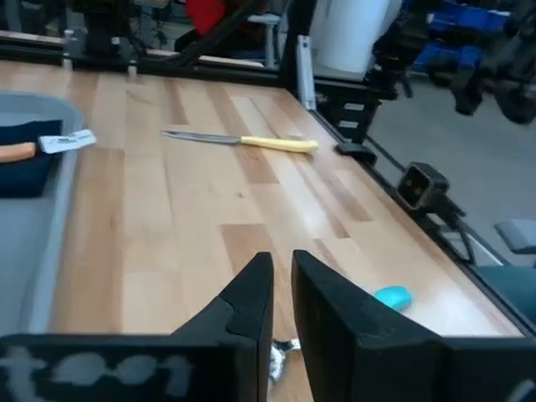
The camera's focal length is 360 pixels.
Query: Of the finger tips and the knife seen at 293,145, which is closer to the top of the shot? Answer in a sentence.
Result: The knife seen at 293,145 is nearer the top of the shot than the finger tips.
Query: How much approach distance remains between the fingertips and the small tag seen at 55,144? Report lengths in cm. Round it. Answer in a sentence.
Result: The axial distance from the jaws to the small tag seen at 55,144 is 26 centimeters.
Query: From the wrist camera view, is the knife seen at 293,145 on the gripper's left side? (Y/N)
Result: N.
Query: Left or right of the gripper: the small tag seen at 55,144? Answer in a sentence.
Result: Relative to the gripper, the small tag seen at 55,144 is on the left.
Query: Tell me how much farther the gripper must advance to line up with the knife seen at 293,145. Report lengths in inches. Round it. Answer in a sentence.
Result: The axial distance from the jaws to the knife seen at 293,145 is 16 inches.
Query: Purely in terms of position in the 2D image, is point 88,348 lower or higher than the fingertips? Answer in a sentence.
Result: In the 2D image, point 88,348 appears lower than the fingertips.
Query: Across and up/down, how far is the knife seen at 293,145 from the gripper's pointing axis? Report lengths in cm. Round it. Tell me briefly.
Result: It's 5 centimeters to the right and 4 centimeters down.
